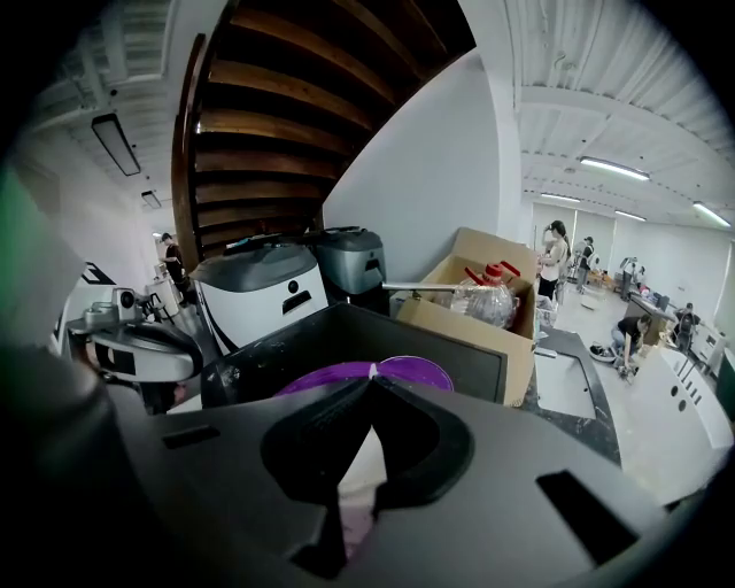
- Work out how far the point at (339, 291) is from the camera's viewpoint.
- 117.7 cm
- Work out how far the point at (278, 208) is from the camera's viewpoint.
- 152.3 cm
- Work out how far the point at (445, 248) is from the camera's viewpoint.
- 124.2 cm
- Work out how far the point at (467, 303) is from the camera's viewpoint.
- 65.6 cm
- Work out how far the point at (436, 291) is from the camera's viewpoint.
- 75.3 cm
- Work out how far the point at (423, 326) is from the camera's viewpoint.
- 63.2 cm
